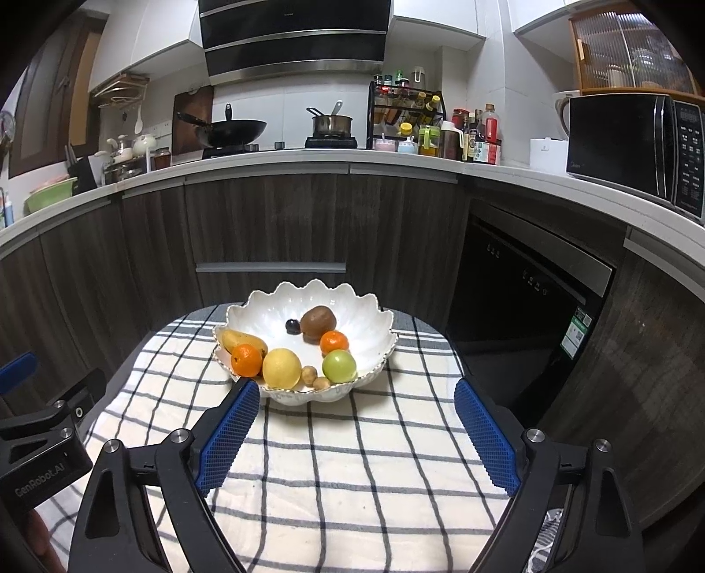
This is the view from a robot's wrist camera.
point [257, 115] camera distance	1108 millimetres
the kiwi at [318, 323] distance from lens	451 millimetres
point [478, 403] z-depth	87 millimetres
the lemon at [282, 367] / point [448, 529] distance	288 millimetres
depth reading for the white scalloped bowl at [378, 326]	452 millimetres
distance camera to the checked cloth at [353, 463]	280 millimetres
the dark grape at [293, 326] vs the green apple at [339, 365] depth delta	111 millimetres
the lemon at [282, 367] z distance from camera	348 millimetres
